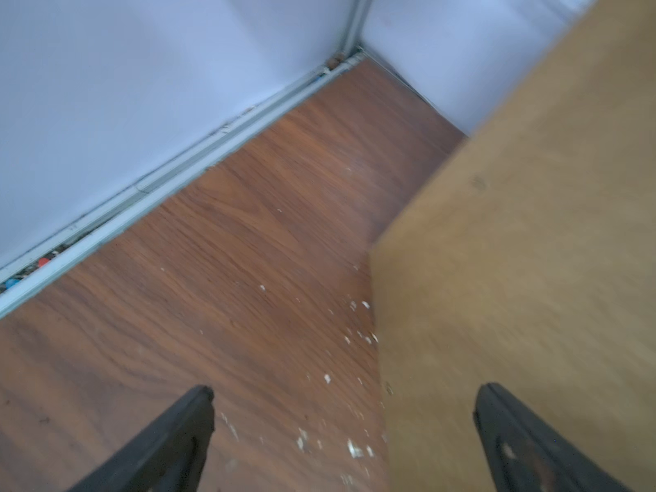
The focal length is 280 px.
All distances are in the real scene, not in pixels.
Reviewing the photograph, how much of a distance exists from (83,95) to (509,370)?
344 millimetres

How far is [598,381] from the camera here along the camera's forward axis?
10.1 cm

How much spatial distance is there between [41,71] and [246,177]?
0.165 metres

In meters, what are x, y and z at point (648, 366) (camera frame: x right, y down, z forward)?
(0.107, 0.038, 0.088)

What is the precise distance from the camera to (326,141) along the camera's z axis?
0.381m

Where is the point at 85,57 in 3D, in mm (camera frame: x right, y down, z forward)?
(-179, -131, 211)

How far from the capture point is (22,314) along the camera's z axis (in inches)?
8.37

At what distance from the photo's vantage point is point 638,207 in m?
0.094

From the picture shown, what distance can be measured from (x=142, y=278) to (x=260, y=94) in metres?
0.300

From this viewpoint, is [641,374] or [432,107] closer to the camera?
[641,374]

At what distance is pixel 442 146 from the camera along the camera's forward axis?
17.94 inches

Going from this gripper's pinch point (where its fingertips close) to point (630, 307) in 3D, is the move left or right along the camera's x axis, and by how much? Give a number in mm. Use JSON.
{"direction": "right", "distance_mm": 103}

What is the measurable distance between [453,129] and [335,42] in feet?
0.848

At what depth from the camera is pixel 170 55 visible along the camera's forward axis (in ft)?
0.865

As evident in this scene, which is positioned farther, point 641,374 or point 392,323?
point 392,323

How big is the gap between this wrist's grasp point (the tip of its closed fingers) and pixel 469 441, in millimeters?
114

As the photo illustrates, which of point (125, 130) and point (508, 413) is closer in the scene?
point (508, 413)

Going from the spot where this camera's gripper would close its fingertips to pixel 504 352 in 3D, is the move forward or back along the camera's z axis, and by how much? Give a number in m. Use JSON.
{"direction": "forward", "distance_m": 0.044}

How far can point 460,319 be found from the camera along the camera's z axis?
0.173 meters

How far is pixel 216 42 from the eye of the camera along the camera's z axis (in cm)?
29.5

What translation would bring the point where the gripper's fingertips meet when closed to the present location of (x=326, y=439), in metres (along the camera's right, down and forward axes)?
(-0.005, 0.101, 0.135)

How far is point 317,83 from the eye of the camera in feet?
1.424

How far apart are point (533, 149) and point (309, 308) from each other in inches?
8.31

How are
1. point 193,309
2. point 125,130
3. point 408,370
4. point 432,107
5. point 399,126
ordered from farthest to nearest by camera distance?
point 432,107
point 399,126
point 125,130
point 193,309
point 408,370

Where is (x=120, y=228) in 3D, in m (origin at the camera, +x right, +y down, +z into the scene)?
(-0.189, -0.015, 0.262)

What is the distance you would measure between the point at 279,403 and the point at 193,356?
7.8cm

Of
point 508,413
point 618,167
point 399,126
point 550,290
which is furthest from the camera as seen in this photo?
point 399,126
